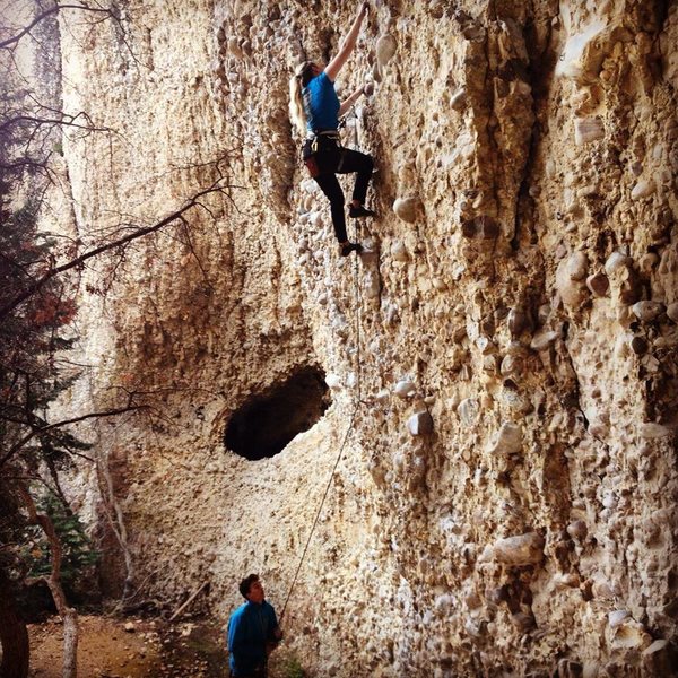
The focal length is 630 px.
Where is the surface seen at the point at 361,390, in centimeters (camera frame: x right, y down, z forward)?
(18, 41, 505)

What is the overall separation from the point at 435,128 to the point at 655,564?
2580mm

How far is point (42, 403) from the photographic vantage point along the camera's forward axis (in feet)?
22.6

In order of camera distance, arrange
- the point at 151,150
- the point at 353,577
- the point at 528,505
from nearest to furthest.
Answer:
1. the point at 528,505
2. the point at 353,577
3. the point at 151,150

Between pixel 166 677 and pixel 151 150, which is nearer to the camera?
pixel 166 677

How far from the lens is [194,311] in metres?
8.66

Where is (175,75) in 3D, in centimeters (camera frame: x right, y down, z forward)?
(-216, -350, 841)

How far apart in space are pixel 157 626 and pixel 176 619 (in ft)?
0.72

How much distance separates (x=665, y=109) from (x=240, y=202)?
6.16 metres

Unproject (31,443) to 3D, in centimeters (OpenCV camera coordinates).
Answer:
(-446, 151, 918)

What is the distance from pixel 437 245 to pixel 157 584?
612 centimetres

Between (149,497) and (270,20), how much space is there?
5953 mm

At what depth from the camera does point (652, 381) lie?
277 centimetres

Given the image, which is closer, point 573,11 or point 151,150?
point 573,11

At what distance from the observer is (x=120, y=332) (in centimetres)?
891

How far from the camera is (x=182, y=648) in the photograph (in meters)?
6.80

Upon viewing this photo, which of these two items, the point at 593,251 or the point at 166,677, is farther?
the point at 166,677

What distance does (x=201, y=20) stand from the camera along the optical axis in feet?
25.7

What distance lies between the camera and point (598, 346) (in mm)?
3068

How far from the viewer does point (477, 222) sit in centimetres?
356

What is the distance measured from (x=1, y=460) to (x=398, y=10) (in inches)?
155

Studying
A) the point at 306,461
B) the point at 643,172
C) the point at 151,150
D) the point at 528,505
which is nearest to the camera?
the point at 643,172

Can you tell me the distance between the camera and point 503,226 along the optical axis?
3.51 metres
